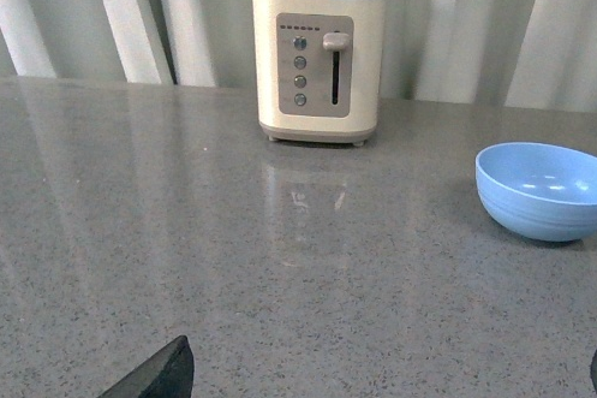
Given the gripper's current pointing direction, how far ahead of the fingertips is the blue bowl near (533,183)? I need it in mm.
377 millimeters
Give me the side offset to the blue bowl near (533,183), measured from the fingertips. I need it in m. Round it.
0.18 meters to the right
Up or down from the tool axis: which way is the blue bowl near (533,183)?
down
